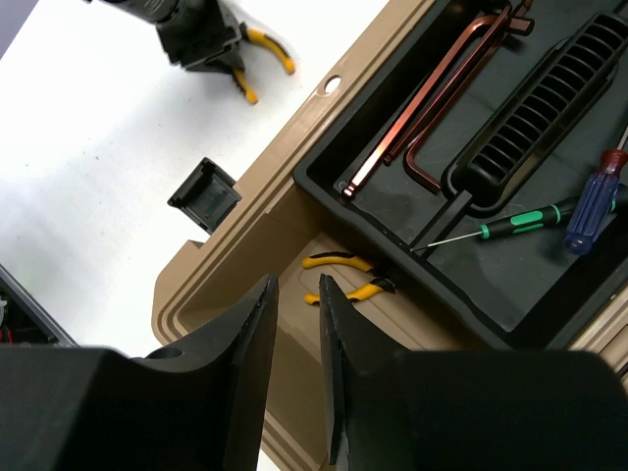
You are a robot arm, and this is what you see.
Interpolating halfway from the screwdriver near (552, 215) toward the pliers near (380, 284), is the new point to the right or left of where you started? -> left
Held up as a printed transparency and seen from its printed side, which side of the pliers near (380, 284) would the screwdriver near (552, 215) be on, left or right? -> right
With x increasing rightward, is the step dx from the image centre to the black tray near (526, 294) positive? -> yes
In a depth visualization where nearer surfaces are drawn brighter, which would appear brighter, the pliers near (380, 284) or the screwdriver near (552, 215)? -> the screwdriver
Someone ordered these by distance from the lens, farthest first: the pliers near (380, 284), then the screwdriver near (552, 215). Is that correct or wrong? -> correct
